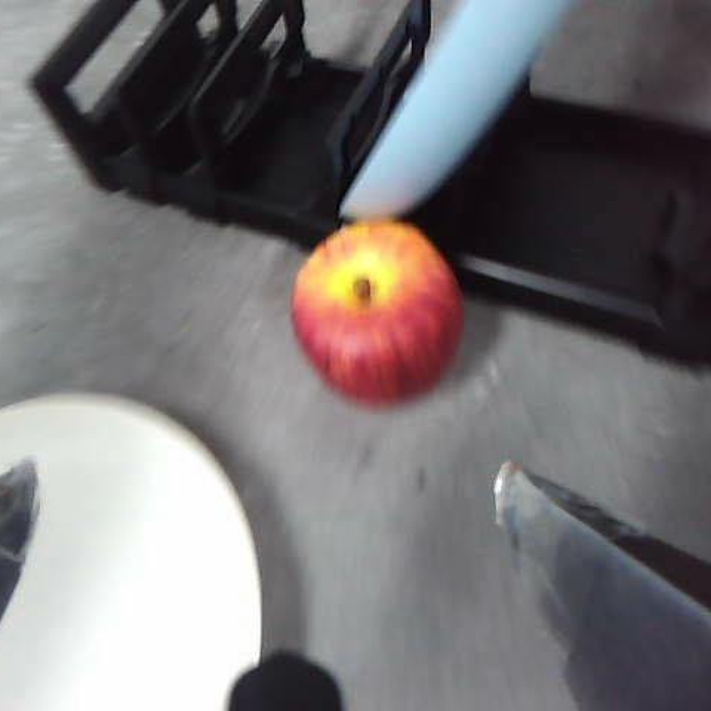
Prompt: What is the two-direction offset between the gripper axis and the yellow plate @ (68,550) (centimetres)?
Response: left: 9.1 centimeters / down: 11.7 centimeters

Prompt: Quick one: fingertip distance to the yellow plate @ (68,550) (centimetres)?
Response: 19.7 centimeters

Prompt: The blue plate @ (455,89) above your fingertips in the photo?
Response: yes

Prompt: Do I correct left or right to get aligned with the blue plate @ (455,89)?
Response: right

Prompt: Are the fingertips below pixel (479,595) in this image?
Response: no

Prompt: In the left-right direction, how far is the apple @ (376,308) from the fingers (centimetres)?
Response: right: 3.9 centimeters

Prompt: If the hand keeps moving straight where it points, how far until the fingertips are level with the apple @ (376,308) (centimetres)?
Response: 12.3 centimeters

